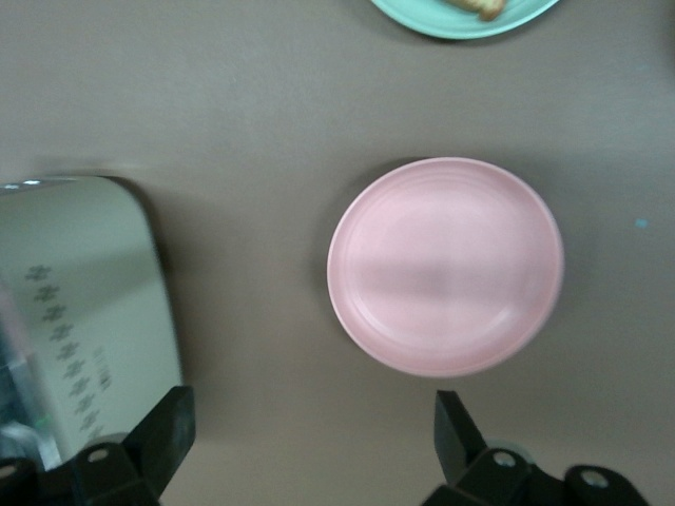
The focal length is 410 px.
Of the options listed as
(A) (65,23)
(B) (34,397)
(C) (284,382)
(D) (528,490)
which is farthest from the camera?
(C) (284,382)

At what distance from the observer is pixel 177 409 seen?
0.137 metres

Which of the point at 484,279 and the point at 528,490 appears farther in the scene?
the point at 484,279

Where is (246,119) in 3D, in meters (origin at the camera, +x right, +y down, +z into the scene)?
(-0.080, -0.117, 0.347)

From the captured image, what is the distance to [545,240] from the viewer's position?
1.149ft

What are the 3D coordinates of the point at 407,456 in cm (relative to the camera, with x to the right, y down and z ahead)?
(7.2, 21.6, 44.1)

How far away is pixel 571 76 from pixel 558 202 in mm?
101

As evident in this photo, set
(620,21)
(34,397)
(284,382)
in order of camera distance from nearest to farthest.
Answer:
(34,397), (620,21), (284,382)

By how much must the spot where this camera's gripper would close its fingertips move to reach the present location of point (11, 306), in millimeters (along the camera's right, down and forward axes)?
(-170, -36, 57)

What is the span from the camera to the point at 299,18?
321mm

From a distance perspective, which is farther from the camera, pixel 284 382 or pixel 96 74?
pixel 284 382

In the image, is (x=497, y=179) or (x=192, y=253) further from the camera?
(x=192, y=253)

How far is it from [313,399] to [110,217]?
0.850 ft

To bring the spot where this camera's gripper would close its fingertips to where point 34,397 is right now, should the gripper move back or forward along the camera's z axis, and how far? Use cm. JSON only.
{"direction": "forward", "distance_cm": 7.1}

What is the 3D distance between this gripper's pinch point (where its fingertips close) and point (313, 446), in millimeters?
316

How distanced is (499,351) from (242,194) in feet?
0.911

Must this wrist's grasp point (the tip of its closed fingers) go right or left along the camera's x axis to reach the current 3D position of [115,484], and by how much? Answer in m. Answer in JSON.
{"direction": "left", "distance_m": 0.043}

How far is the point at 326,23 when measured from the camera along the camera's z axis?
321 mm

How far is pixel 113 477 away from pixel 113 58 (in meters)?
0.352

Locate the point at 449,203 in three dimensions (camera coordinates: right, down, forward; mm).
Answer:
(95, -47, 357)

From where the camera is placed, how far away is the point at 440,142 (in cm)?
34.3

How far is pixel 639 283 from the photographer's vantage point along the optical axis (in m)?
0.367

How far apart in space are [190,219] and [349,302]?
166 millimetres

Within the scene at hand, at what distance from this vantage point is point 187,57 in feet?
1.099

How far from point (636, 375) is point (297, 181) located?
374 millimetres

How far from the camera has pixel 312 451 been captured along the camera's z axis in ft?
1.467

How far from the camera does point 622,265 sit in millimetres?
364
